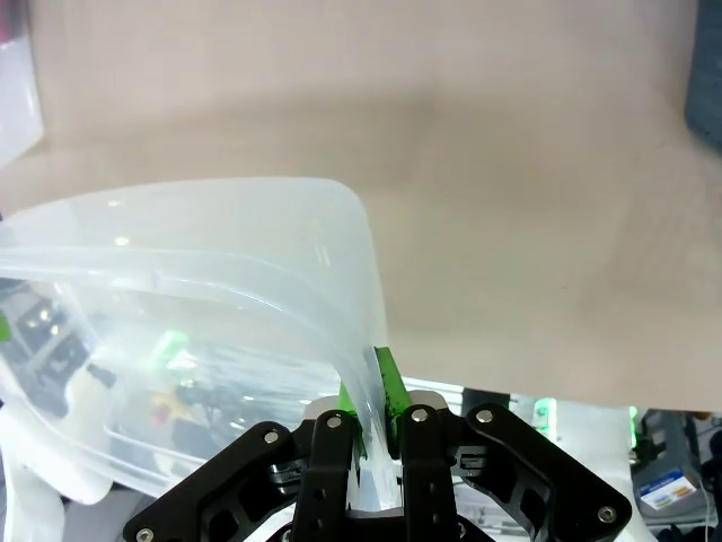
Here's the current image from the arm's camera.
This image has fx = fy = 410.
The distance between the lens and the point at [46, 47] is 32 centimeters.
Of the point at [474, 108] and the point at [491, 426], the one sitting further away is the point at [474, 108].
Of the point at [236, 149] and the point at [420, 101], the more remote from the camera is the point at [236, 149].
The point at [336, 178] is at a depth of 33 centimeters.
